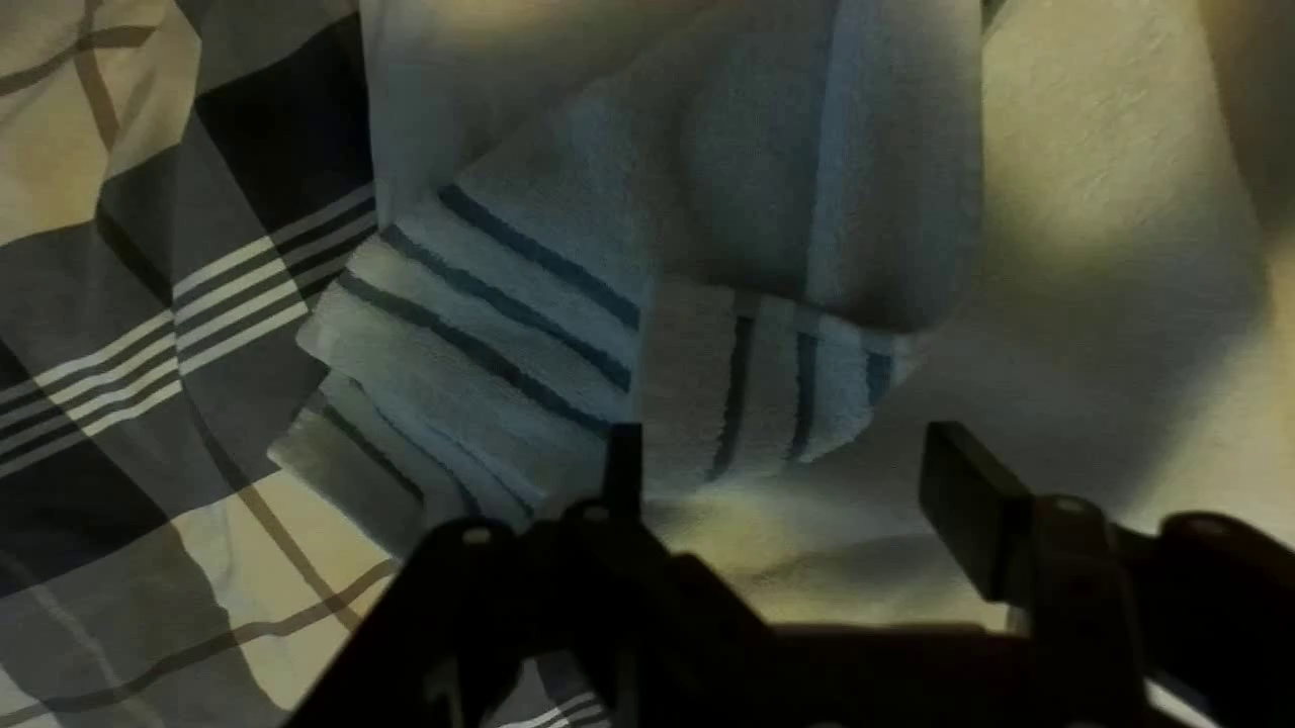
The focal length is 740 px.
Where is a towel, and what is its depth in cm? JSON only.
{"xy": [676, 269], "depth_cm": 23.5}
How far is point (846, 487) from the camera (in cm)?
25.5
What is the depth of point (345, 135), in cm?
31.2
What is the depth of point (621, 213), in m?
0.236
